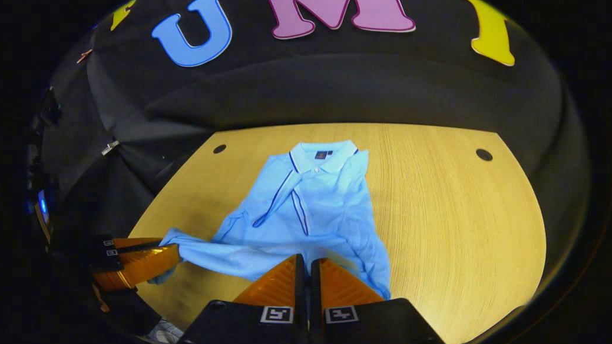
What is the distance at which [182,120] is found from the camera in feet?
2.195

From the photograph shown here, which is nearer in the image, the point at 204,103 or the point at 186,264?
the point at 186,264

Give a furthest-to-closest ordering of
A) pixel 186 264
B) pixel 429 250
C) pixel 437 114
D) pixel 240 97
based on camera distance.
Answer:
pixel 240 97 → pixel 437 114 → pixel 186 264 → pixel 429 250

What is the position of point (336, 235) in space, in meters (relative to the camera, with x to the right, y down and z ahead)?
(0.050, 0.119, 0.293)

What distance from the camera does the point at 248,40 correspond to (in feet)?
1.188

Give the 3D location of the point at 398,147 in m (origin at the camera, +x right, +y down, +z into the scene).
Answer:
(0.236, -0.072, 0.437)

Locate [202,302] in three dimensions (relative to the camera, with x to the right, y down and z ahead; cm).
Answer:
(-18.9, 26.9, 22.3)

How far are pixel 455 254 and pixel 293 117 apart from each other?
1.986ft

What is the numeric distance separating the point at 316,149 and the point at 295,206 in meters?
0.199

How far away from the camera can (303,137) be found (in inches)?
22.70

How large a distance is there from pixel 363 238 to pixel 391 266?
69mm

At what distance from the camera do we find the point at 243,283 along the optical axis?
25.2 cm

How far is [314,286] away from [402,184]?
32.1 cm

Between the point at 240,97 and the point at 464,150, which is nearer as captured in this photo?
the point at 464,150

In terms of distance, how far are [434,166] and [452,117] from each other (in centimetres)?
24.2

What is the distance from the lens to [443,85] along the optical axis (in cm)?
35.2

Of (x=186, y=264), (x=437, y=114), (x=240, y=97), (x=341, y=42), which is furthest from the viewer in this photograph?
(x=240, y=97)

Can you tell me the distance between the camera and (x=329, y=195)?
357 millimetres

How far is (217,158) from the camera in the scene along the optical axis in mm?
601

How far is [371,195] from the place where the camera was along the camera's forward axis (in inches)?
13.68

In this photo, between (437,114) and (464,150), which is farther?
(437,114)

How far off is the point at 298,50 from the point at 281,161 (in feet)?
1.091

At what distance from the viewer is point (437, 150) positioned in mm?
393
